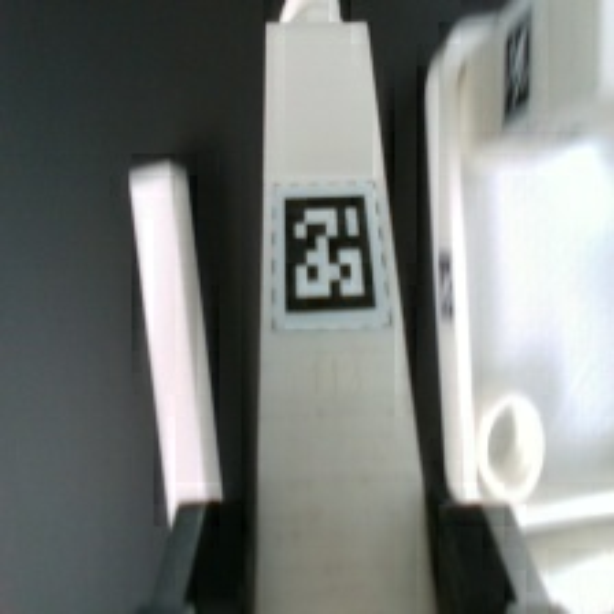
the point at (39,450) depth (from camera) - 9.8in.
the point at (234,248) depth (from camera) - 9.7in.
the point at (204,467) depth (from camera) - 8.9in.
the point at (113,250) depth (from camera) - 9.7in.
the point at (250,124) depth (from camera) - 9.7in.
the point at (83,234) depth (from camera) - 9.7in.
